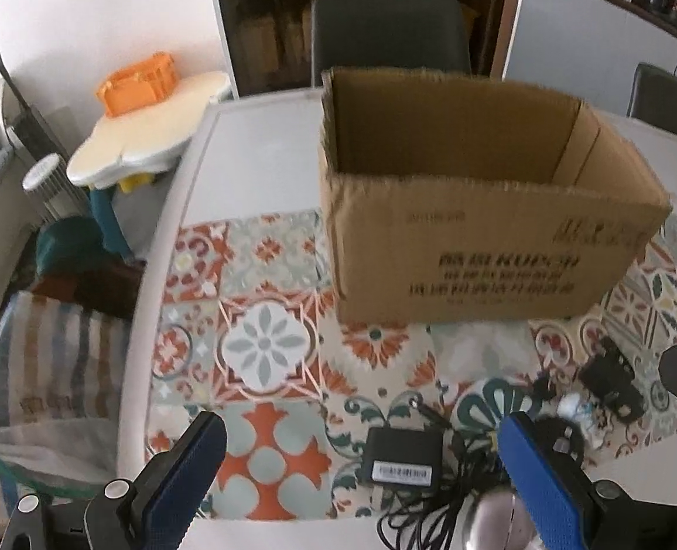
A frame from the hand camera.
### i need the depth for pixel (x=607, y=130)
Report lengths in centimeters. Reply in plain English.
22.1 cm, roughly.

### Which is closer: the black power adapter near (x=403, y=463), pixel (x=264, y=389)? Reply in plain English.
The black power adapter near (x=403, y=463) sits closer.

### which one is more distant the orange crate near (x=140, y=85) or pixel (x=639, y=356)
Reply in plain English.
I think the orange crate near (x=140, y=85).

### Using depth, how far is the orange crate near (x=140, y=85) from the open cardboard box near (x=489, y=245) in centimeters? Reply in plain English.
About 137.8 cm, straight-line.

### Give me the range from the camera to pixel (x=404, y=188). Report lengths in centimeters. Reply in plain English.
It's roughly 16.9 cm from the lens.

